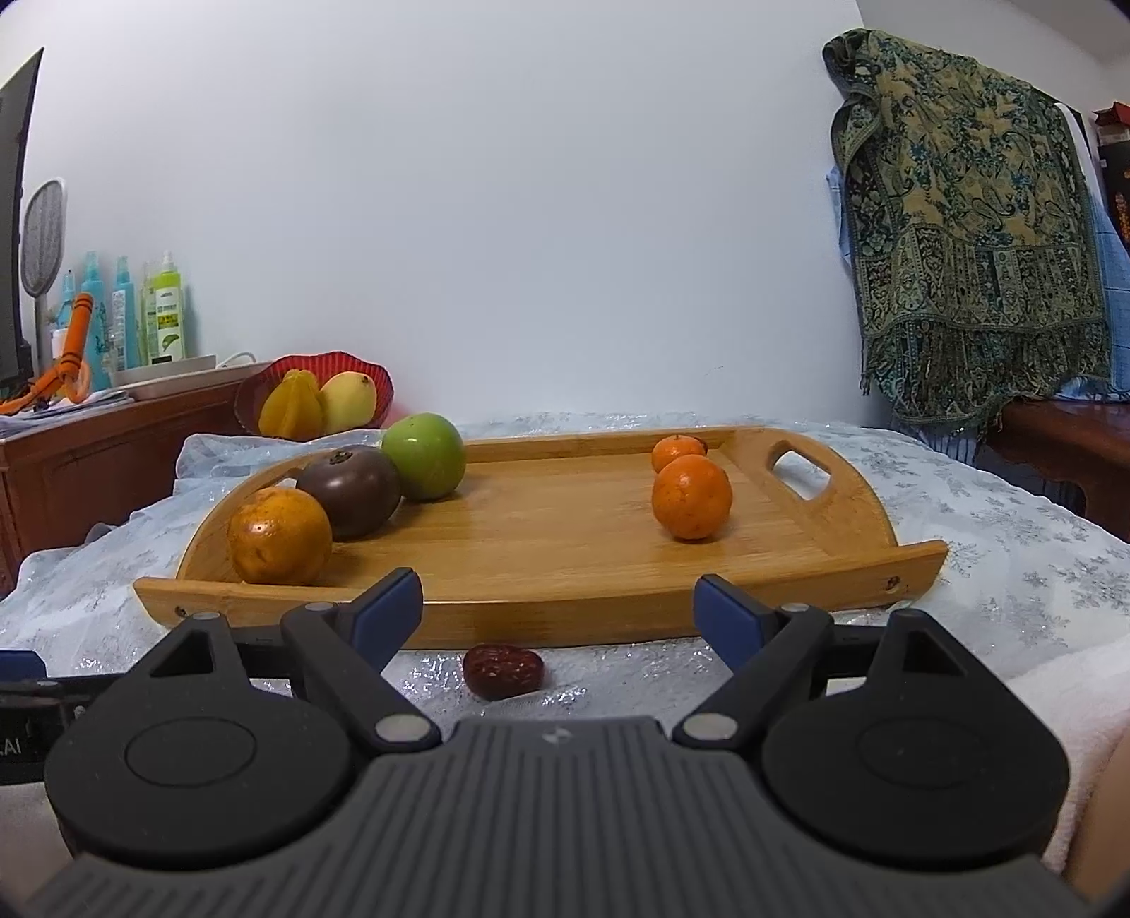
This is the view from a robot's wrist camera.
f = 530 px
1. After the wrist spins the camera half a turn around its viewing axis, where would the orange seen at <692, 495> be relative to the red date: left or right?
Left.
2. Suppose a gust pushed the red date rightward in the camera's view. Would that bring it nearer to the orange seen at <692, 495> side to side?
Yes.
